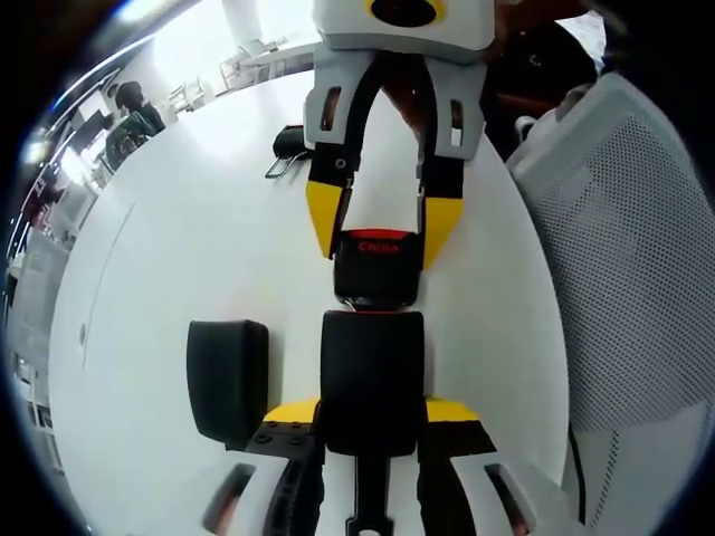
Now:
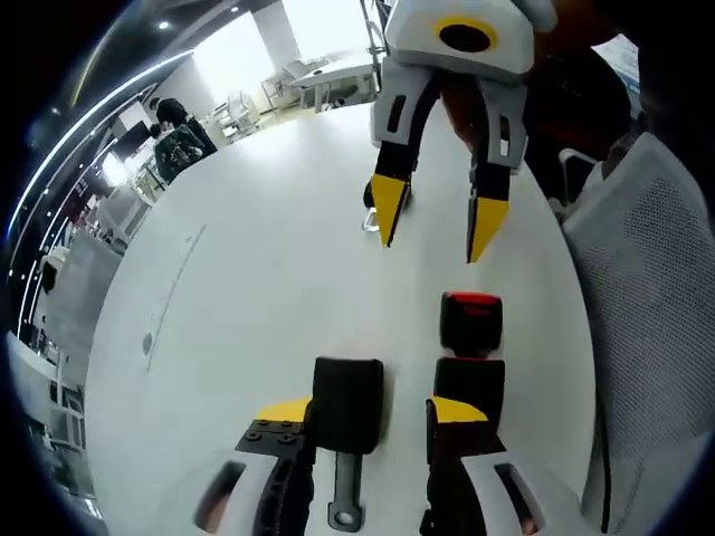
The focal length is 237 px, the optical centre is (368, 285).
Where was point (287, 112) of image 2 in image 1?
[240, 90]
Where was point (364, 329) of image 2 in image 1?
[250, 290]
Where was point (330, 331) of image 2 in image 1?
[216, 294]
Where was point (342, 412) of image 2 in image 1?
[211, 389]
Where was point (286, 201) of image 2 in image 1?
[201, 167]
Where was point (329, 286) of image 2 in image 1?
[221, 245]
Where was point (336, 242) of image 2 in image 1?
[236, 199]
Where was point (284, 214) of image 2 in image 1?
[196, 180]
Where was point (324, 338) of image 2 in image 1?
[210, 303]
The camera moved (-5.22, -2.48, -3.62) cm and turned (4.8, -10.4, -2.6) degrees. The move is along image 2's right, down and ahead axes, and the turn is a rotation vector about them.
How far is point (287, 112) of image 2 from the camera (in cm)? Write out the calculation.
In image 1: (240, 90)
Lens distortion: too large to triangulate
Estimated depth ≈ 294.8 cm
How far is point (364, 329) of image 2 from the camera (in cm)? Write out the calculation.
In image 1: (250, 290)
Lens distortion: too large to triangulate
Estimated depth ≈ 20.2 cm
